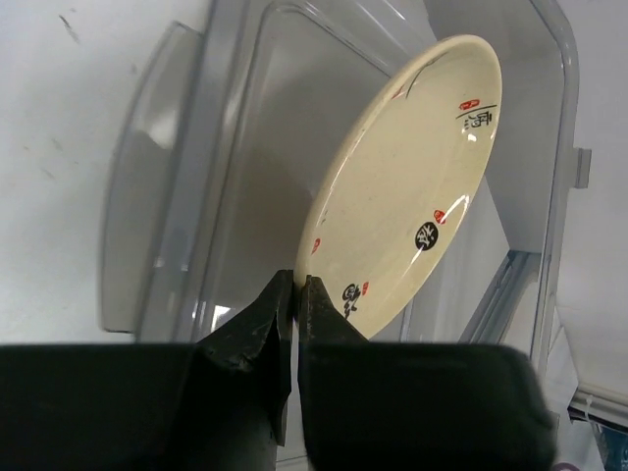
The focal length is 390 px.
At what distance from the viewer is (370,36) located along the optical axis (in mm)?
287

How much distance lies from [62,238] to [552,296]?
0.331 metres

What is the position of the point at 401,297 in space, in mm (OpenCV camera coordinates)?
(51, 34, 224)

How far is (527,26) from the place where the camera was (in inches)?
11.82

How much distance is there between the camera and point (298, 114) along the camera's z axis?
9.81 inches

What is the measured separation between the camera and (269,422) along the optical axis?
0.075 m

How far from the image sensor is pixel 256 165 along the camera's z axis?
0.231 meters

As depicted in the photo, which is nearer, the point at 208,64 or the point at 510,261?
the point at 208,64

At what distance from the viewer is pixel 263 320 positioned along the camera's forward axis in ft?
0.311

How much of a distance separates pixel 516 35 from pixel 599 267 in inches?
11.76

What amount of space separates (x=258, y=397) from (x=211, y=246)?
0.163m

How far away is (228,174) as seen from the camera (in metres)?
0.218

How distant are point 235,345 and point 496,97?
17.0 cm

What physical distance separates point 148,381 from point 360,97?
11.09 inches

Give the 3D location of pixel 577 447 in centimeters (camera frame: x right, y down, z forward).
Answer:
(44.4, 35.2, 64.3)

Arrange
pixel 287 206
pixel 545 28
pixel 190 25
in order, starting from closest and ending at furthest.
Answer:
pixel 190 25
pixel 287 206
pixel 545 28

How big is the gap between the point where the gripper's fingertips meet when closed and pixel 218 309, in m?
0.088

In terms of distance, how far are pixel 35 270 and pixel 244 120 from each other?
0.422ft

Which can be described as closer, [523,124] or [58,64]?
[58,64]

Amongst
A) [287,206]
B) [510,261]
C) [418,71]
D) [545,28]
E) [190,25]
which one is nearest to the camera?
[418,71]

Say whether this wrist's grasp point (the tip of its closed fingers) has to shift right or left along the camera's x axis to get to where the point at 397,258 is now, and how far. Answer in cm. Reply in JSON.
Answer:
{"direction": "right", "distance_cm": 5.4}

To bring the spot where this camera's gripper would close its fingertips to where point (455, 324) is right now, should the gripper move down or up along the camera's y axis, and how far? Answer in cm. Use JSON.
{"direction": "down", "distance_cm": 6.9}

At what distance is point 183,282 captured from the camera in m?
0.206

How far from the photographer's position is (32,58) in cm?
16.0

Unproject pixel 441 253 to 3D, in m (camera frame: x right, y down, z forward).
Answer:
(0.076, 0.009, 0.230)

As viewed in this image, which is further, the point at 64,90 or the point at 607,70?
the point at 607,70

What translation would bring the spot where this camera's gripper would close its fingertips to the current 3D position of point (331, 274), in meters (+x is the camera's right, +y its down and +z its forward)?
(0.014, -0.001, 0.027)
